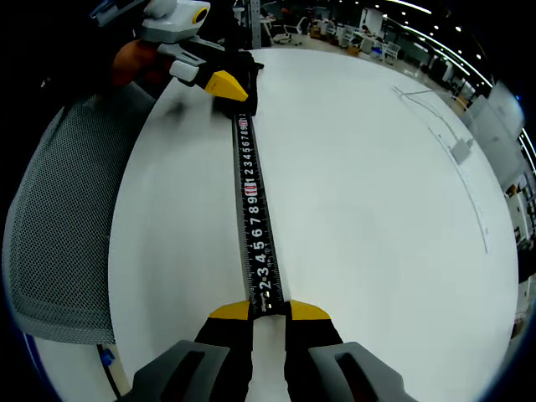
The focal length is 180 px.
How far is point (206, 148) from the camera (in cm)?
18.3
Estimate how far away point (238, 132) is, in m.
0.184
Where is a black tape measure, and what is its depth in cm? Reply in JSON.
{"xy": [257, 246], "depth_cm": 12.5}
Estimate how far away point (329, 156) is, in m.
0.175
